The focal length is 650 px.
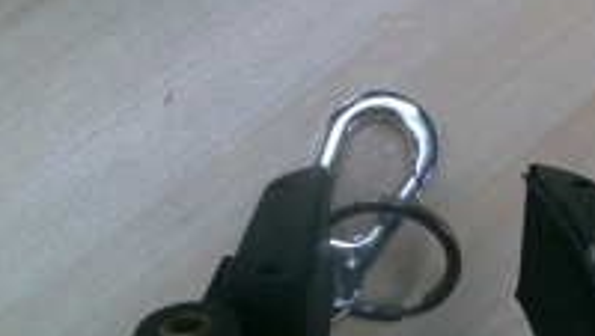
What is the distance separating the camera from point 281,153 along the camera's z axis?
133 millimetres

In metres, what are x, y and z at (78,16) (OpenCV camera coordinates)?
(-0.043, -0.030, 0.133)

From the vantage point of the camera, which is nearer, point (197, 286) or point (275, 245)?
point (275, 245)

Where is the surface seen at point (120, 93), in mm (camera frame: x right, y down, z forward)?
(-34, -15, 132)

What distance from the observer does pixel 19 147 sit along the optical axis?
131mm

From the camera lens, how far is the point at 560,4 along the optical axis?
138 mm

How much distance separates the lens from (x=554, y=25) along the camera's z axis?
0.453 ft

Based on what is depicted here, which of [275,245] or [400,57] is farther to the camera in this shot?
[400,57]

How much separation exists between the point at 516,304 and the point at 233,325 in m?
0.08

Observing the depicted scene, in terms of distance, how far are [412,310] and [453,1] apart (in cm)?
6.6

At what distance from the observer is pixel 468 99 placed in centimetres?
13.6

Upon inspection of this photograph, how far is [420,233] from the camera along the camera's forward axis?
0.13 metres

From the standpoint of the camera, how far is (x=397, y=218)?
0.13 m

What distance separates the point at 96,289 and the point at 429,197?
0.226 feet

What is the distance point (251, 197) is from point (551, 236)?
0.208ft

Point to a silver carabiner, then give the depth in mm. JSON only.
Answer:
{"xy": [382, 138], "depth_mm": 134}

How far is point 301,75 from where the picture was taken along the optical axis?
13.4 cm

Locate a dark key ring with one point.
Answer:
(435, 269)
